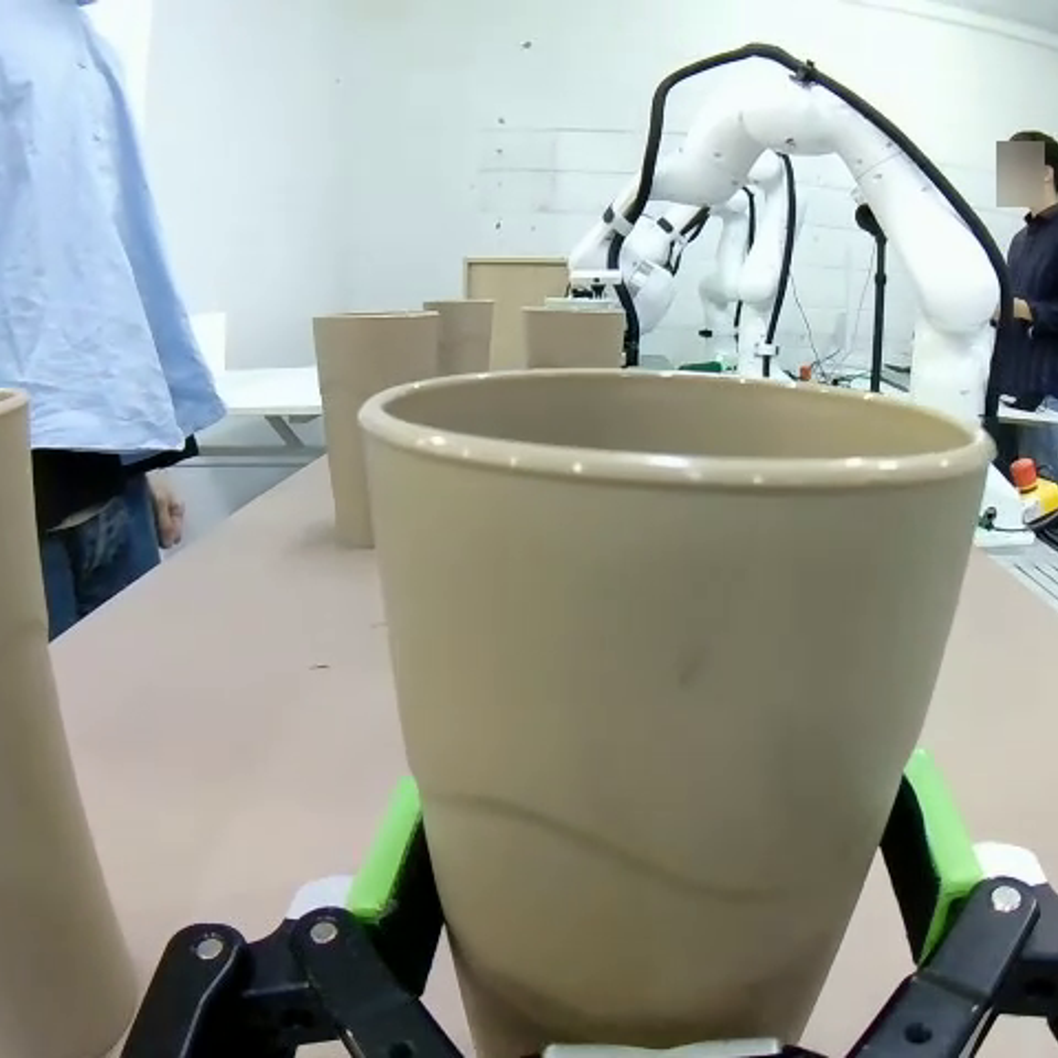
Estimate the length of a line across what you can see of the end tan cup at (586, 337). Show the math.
True size ~ 7.9 cm
Edges: (524, 336), (621, 339)
Apparent size = sqrt((621 - 524)**2 + (339 - 336)**2) = 97 px
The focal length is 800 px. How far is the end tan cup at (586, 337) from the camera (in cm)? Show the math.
Distance from the camera = focal length * true size / apparent size = 800 * 7.9 / 97 = 65.2 cm
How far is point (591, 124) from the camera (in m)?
3.357
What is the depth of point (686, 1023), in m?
0.090
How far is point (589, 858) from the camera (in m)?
0.079
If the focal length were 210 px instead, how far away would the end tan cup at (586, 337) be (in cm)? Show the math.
Distance from the camera = focal length * true size / apparent size = 210 * 7.9 / 97 = 17.1 cm
